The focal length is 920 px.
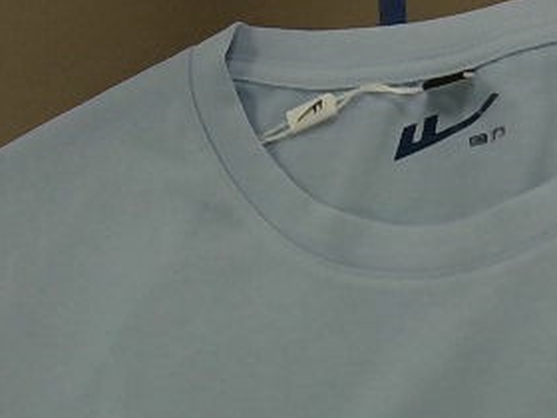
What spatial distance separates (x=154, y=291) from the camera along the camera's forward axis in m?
0.331

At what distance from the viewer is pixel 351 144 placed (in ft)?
1.057

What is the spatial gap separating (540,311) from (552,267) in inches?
0.57

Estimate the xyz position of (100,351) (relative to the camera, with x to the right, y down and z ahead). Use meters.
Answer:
(-0.062, 0.050, 0.329)

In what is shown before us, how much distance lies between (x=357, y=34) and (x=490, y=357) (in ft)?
0.436

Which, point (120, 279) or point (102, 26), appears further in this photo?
point (102, 26)

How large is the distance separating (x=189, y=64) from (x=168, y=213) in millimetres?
61

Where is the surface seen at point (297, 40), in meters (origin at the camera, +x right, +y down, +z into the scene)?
(0.008, -0.062, 0.351)

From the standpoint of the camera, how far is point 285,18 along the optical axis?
358 millimetres

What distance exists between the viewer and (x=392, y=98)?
0.322 m

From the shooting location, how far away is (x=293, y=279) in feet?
1.013

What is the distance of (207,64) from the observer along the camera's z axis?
35.8cm

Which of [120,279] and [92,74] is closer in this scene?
[120,279]

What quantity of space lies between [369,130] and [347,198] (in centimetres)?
2.6

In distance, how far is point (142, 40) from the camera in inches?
15.14

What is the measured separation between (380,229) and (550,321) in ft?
0.214

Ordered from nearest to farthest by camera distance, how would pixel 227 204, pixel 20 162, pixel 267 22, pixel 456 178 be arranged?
pixel 456 178 → pixel 227 204 → pixel 267 22 → pixel 20 162

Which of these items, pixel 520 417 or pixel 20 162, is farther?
pixel 20 162

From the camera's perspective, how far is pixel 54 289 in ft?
1.147

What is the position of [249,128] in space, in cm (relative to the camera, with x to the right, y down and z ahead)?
(-1.0, -2.9, 34.2)

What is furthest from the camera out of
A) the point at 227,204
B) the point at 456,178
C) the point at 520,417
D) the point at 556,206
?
the point at 227,204

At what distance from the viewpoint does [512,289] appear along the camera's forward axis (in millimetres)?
275

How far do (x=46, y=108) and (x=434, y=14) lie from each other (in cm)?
16.3
